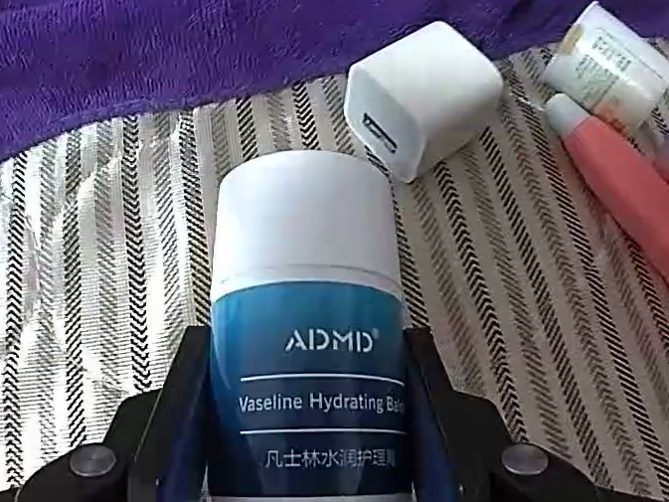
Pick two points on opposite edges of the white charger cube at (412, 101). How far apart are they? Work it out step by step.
Actual span ≈ 3.9 cm
Edge pixels: (355, 142), (482, 54)
Apparent span = √((482 - 355)² + (142 - 54)²) = 155 px
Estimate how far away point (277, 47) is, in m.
0.150
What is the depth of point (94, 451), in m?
0.080
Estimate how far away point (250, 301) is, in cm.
10.0
